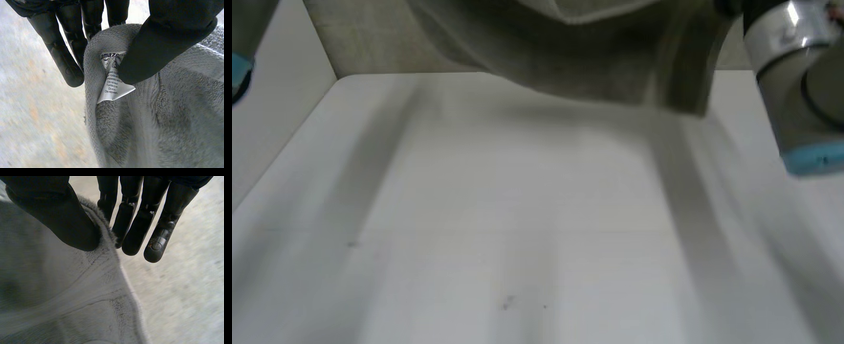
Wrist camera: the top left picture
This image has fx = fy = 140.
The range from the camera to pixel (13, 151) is 423 mm.
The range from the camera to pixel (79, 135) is 473 mm.
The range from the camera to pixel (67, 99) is 514 mm.
